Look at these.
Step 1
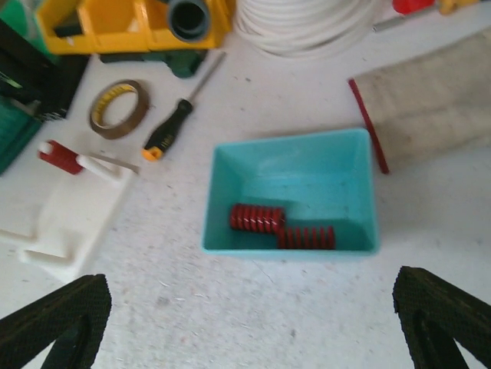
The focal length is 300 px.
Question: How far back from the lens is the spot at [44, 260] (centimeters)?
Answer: 33.5

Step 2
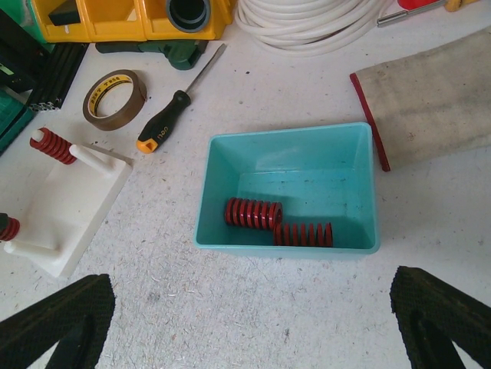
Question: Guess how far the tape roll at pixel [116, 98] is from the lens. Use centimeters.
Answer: 46.1

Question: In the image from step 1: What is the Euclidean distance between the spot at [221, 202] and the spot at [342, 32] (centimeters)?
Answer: 25.7

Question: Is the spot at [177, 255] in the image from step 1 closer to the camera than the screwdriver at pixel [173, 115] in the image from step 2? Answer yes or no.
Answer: yes

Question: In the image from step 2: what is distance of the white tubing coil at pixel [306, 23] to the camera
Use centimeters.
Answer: 35.5

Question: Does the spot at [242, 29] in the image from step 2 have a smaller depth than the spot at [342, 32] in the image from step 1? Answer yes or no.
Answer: no

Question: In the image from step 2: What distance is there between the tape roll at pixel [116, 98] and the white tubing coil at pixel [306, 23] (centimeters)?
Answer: 30.0

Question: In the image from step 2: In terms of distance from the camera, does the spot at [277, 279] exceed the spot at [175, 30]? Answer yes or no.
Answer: no

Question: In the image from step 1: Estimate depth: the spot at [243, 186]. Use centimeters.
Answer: 34.6

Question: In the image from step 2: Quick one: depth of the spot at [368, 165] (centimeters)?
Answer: 23.4

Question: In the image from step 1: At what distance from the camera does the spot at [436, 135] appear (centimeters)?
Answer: 28.5

